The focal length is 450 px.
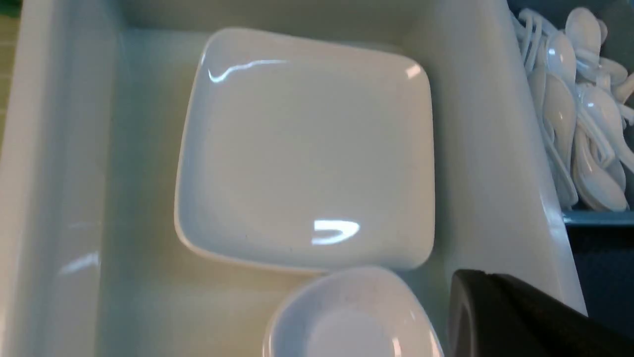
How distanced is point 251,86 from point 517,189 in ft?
0.832

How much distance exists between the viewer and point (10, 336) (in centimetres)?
24.7

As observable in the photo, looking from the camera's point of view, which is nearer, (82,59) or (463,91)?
(82,59)

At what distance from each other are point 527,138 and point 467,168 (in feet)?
0.263

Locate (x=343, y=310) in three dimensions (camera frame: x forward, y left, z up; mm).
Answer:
(369, -20, -104)

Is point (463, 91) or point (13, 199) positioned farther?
point (463, 91)

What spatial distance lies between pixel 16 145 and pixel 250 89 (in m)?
0.203

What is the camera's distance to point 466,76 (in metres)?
0.436

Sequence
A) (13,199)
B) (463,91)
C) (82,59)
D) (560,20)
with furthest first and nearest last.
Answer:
(560,20), (463,91), (82,59), (13,199)

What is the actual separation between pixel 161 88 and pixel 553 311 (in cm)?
43.4

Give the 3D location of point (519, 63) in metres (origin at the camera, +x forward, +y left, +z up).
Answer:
(0.396, -0.177, 0.106)

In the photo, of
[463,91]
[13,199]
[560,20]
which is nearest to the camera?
[13,199]

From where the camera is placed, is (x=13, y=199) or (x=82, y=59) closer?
(x=13, y=199)

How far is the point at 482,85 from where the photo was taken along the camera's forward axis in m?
0.411

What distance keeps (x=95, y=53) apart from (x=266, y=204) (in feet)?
0.637

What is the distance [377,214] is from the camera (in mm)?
419

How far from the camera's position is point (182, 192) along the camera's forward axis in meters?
0.376

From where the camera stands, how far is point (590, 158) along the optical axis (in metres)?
0.492

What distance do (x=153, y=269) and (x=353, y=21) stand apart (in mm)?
325

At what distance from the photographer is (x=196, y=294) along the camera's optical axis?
1.331ft

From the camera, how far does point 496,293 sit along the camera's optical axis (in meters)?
0.101

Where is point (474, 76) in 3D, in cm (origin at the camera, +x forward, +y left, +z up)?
(42.4, -14.7, 10.2)

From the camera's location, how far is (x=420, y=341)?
0.352 m
